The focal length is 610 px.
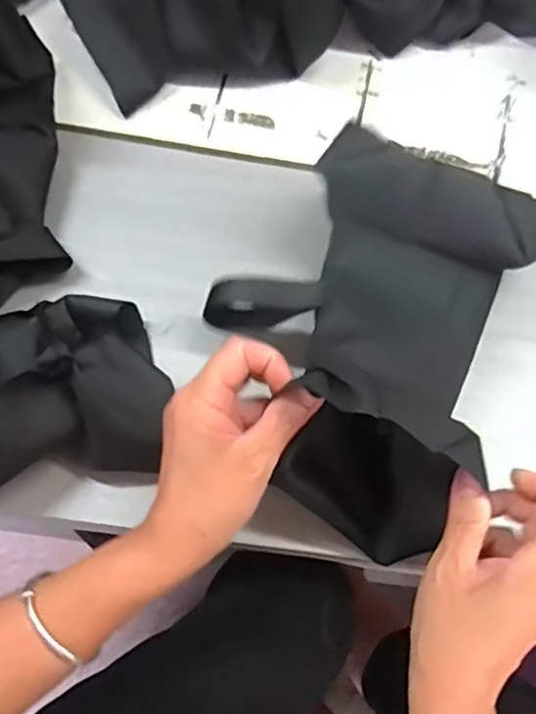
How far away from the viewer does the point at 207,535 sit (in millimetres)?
322

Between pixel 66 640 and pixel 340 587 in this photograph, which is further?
pixel 340 587

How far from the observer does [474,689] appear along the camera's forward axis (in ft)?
0.983

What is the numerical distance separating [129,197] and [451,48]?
0.289 meters

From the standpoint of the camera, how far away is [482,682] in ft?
0.987

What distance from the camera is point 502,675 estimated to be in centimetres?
30.5

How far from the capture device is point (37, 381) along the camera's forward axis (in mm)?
367

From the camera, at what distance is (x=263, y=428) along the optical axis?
330 millimetres

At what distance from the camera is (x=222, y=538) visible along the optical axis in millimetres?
326

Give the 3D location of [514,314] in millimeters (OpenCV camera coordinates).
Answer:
(189, -30, 484)

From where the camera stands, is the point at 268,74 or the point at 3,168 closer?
the point at 3,168

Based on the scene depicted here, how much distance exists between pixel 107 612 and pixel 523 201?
34.5cm

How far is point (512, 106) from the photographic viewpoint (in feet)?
1.730

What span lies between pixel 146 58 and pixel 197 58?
0.040 meters

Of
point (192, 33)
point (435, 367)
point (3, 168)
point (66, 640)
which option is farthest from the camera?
point (192, 33)

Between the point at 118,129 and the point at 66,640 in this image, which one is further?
the point at 118,129

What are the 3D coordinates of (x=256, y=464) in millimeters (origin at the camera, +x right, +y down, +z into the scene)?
(-6, 58, 323)

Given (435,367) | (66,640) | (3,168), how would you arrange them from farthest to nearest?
(3,168) → (435,367) → (66,640)

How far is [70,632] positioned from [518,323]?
38.4 centimetres

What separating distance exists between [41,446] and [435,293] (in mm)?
262

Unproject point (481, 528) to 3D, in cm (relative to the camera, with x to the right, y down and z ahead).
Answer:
(11.4, 9.3, 32.5)

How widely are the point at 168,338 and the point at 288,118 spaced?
0.677ft

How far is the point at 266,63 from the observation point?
0.513 metres
